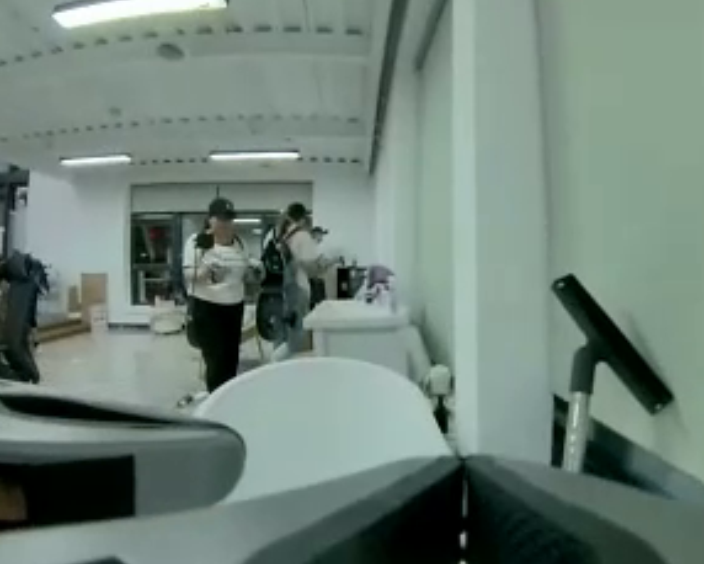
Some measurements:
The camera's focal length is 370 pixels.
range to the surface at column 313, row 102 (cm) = 399.6
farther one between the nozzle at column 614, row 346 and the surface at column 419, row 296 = surface at column 419, row 296
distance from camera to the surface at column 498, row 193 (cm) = 77.9
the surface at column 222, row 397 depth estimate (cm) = 120.0
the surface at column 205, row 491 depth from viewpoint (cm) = 12.5
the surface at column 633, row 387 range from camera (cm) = 42.4
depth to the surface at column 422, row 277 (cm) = 237.3
